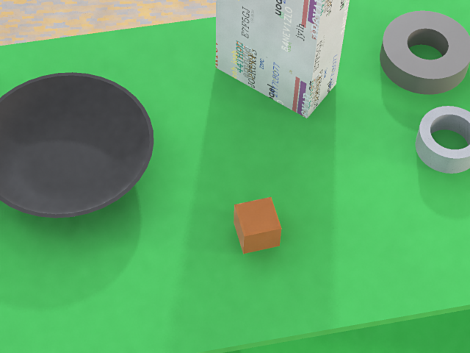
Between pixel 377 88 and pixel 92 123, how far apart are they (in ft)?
0.718

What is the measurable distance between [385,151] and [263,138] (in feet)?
0.299

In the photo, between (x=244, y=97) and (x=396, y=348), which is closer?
(x=244, y=97)

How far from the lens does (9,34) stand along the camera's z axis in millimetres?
2427

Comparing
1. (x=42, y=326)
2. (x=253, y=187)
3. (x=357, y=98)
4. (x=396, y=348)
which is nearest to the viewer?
(x=42, y=326)

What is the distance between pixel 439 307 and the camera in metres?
0.689

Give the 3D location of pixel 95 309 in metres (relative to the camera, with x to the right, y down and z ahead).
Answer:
(-0.093, 0.088, 0.684)

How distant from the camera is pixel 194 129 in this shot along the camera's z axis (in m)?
0.768

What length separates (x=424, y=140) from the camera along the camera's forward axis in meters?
0.743

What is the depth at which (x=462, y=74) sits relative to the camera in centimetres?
78.8

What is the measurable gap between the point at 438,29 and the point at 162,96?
0.728 ft

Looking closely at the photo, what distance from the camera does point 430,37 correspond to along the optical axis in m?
0.810

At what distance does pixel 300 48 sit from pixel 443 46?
0.147 metres

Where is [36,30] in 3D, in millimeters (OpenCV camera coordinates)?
(-470, -345, 2435)

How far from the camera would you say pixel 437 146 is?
740mm

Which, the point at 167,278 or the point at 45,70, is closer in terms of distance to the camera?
the point at 167,278

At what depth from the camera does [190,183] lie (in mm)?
741
